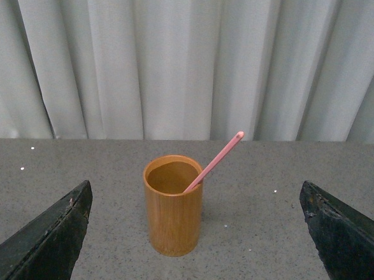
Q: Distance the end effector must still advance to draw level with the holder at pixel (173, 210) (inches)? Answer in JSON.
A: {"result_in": 6.1}
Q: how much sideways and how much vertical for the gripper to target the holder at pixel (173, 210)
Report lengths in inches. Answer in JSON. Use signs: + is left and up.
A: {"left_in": 0.2, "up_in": -7.2}
